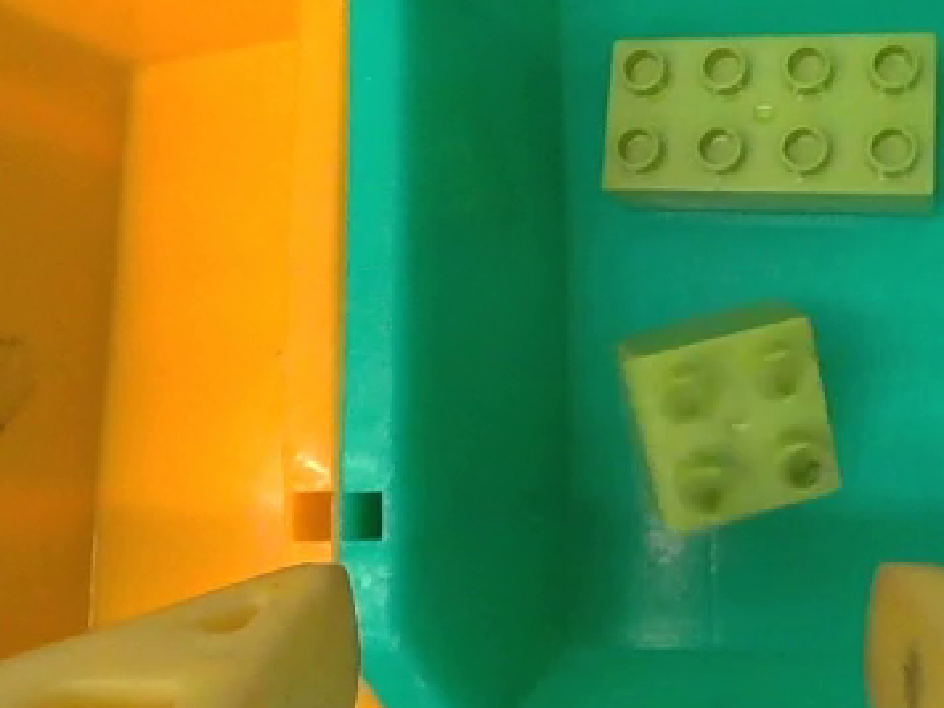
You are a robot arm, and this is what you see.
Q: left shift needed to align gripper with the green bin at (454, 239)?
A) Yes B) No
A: A)
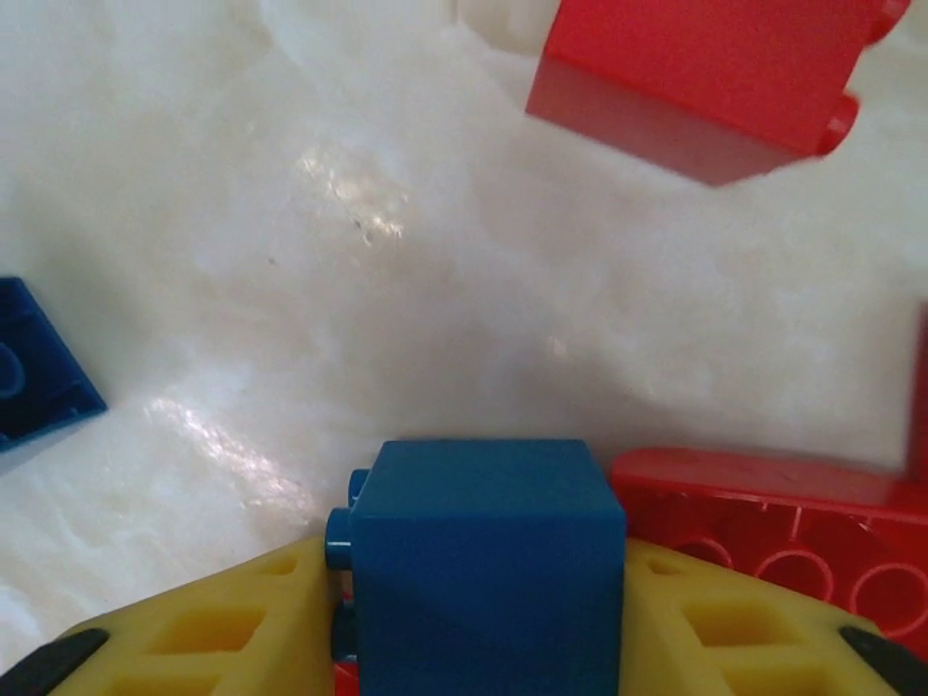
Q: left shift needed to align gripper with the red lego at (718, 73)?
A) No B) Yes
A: A)
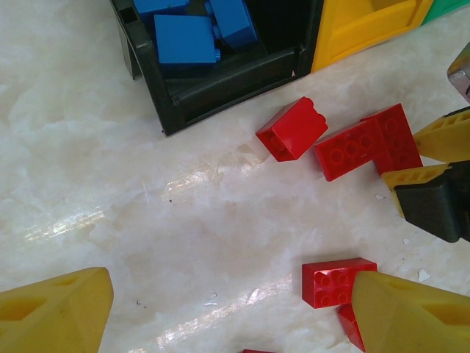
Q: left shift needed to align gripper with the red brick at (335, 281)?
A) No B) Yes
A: A)
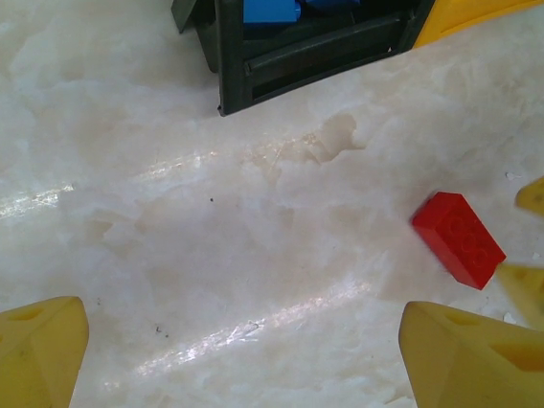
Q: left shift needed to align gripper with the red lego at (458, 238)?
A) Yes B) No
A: B)
